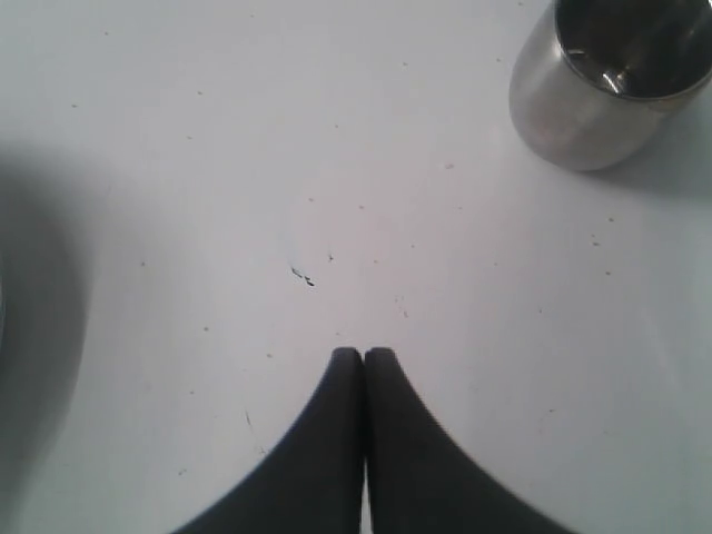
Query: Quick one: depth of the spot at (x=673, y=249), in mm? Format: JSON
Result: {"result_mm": 265}
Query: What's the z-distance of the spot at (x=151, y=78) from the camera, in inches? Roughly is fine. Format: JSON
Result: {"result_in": 12}
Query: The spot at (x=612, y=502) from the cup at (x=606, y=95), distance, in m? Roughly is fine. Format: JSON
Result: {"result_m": 0.17}
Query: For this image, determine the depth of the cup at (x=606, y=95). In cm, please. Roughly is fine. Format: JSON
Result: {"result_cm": 21}
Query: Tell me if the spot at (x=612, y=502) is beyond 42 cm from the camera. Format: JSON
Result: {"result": false}
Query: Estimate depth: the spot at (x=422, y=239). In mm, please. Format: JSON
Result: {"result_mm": 270}
